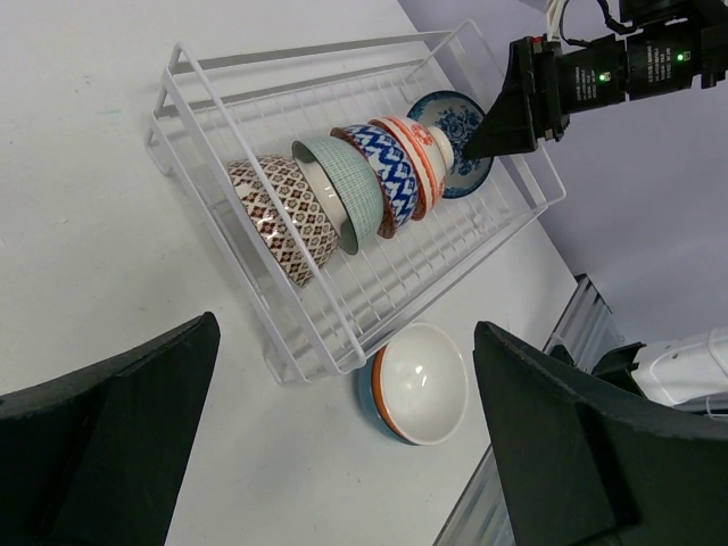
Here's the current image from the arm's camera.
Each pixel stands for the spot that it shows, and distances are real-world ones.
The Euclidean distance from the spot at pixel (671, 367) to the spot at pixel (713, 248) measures 31.0 centimetres.
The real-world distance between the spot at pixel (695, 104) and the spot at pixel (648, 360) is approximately 35.8 centimetres.
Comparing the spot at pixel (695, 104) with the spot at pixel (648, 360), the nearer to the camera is the spot at pixel (648, 360).
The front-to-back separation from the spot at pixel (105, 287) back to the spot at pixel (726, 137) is 23.8 centimetres.
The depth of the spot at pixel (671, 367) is 47.2 centimetres.
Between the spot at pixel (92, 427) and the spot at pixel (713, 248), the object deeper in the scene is the spot at pixel (713, 248).
